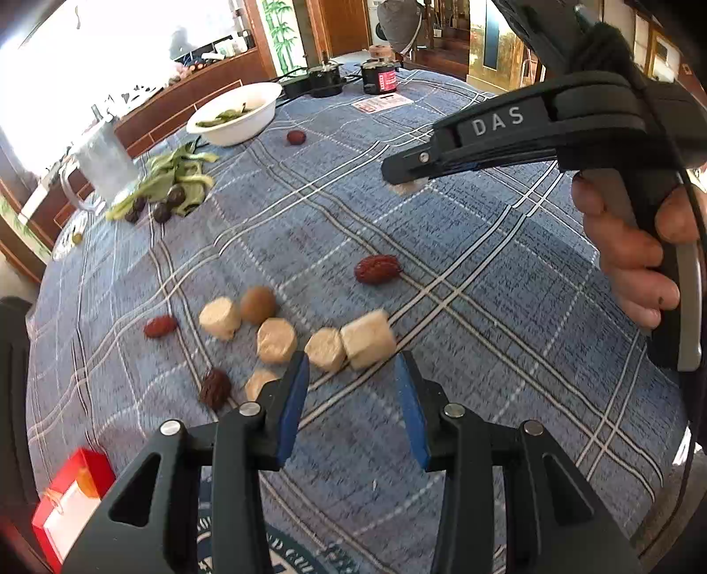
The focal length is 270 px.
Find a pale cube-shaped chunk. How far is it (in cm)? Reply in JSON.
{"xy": [369, 345], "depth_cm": 13.8}
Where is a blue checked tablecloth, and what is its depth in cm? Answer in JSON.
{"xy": [486, 309], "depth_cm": 15.8}
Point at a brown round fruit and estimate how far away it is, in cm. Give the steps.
Pixel: (259, 303)
Endpoints: (240, 314), (276, 296)
Size in the image = sqrt((276 - 240)^2 + (314 - 296)^2) = 40 px
Real size ≈ 2.6 cm
Distance from the camera = focal length * real size / size in the image = 270 * 2.6 / 40 = 17.6 cm
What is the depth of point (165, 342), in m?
0.17
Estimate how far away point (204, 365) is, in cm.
16.1
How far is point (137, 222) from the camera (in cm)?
27.1
